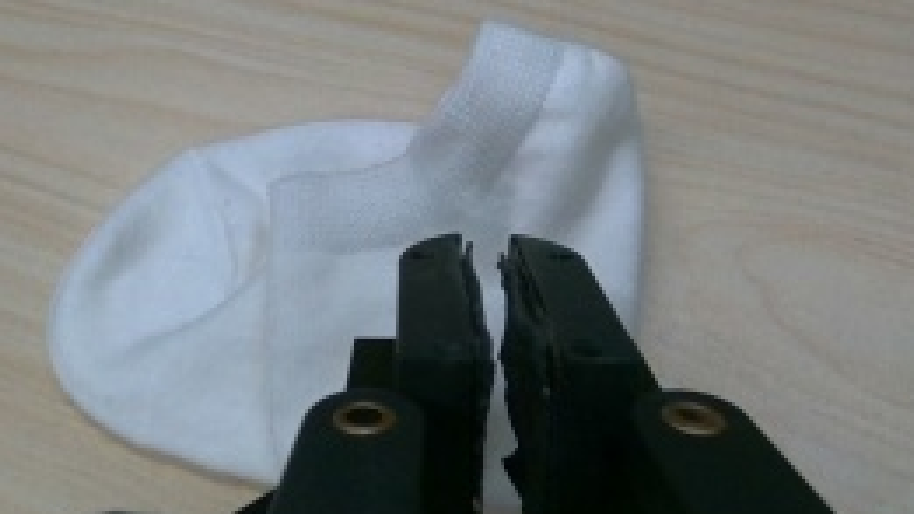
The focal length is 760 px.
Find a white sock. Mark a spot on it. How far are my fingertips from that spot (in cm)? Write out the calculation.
Where the fingertips would meet: pixel (479, 295), depth ≈ 11.2 cm
White sock: pixel (232, 277), depth ≈ 14.9 cm
Ahead = object depth - fingertip depth = 14.9 - 11.2 = 3.7 cm
Right of the fingertips ≈ -4.5 cm
Down from the fingertips ≈ -0.1 cm
Distance = √(ahead² + right² + down²) = √(3.7² + (-4.5)² + (-0.1)²) = 5.8 cm
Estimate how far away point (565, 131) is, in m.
0.132
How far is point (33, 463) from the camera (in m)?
0.142
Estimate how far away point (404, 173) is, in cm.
13.8
